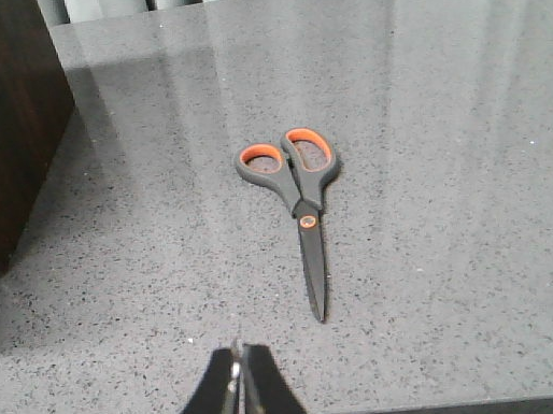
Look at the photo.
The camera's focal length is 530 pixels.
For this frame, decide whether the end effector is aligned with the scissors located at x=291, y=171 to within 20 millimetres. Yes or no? No
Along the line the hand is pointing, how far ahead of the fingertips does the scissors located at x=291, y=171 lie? 30.0 centimetres ahead.
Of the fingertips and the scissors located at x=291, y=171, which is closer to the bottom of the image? The fingertips are closer to the bottom edge than the scissors located at x=291, y=171.
